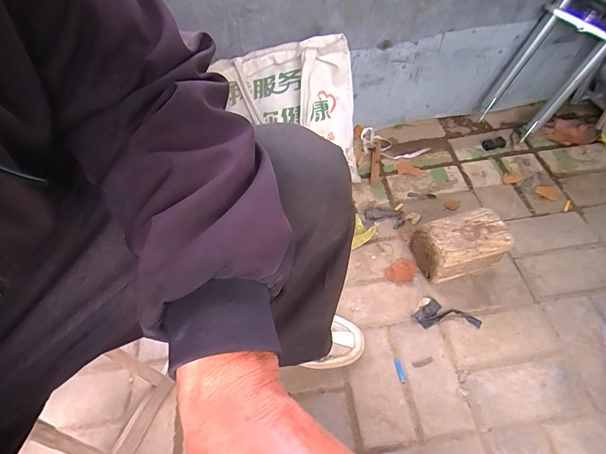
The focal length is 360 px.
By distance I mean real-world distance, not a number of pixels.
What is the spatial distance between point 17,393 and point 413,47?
964mm

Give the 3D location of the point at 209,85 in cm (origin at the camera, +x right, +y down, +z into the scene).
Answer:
(-6.6, -10.0, 25.8)

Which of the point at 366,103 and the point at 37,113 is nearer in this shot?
the point at 37,113

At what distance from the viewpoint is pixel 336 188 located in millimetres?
322

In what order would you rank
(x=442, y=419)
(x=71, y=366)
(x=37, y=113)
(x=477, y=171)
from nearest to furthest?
(x=37, y=113) → (x=71, y=366) → (x=442, y=419) → (x=477, y=171)

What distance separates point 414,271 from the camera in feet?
2.58

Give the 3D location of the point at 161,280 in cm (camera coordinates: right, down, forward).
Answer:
(-7.7, 2.9, 19.7)

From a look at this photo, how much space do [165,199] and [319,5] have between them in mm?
726

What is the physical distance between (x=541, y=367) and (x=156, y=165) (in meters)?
0.74

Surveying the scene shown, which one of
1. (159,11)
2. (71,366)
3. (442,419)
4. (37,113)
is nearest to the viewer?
(37,113)

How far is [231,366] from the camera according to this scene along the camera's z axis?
0.19 metres

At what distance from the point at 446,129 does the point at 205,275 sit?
1.10 m

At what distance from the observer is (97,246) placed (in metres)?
0.31

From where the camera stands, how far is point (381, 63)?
2.984ft

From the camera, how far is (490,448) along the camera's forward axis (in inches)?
23.38

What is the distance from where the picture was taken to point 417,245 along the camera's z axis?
0.76 m

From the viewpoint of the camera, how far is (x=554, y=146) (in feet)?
3.29

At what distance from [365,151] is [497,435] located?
2.394 feet

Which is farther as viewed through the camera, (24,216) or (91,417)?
(91,417)

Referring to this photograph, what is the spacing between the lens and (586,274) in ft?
2.52

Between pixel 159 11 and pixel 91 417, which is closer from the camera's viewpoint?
pixel 159 11

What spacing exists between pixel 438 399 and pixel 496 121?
89.7 cm

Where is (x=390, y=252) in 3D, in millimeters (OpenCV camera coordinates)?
(200, 59, 828)
